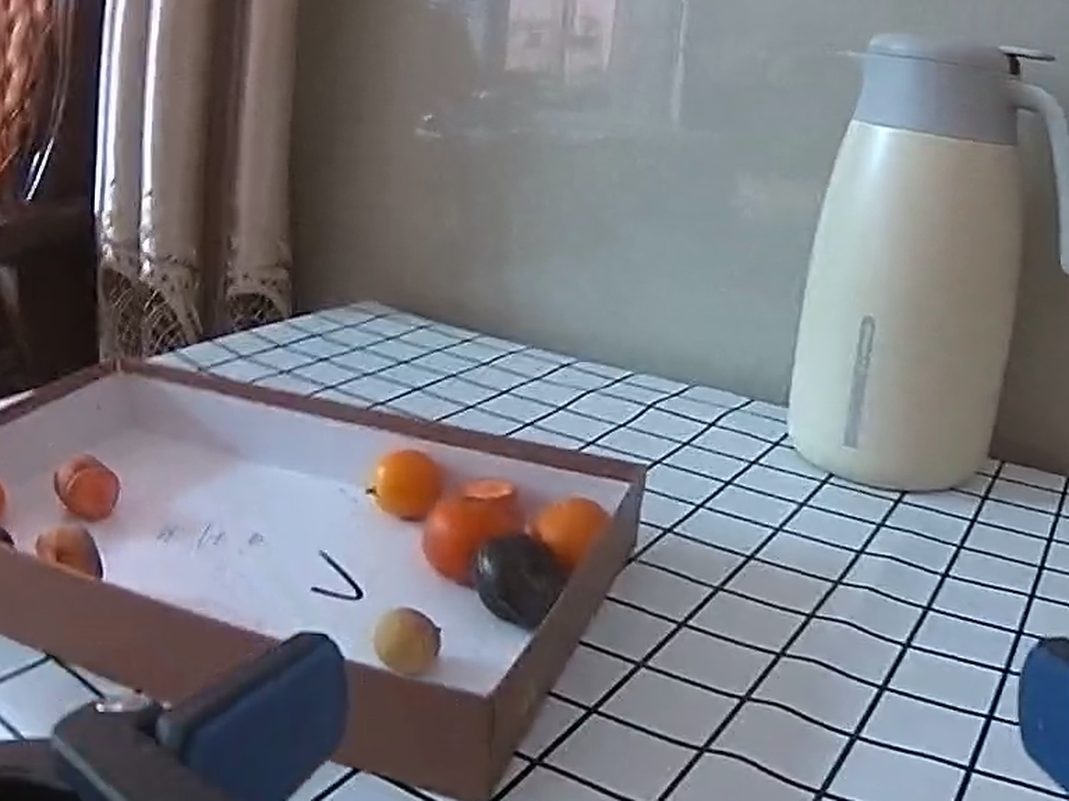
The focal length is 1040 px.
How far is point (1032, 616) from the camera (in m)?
0.494
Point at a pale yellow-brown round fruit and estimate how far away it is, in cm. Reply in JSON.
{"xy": [406, 637], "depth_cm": 38.2}
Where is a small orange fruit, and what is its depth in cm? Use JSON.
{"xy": [406, 481], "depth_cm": 50.7}
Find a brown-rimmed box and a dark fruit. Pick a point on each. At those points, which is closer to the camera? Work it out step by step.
Brown-rimmed box: pixel (212, 524), depth ≈ 47.8 cm
Dark fruit: pixel (514, 574), depth ≈ 43.1 cm
Depths: 43.1 < 47.8
Closer: dark fruit
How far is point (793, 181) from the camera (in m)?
0.743
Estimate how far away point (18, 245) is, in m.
0.841
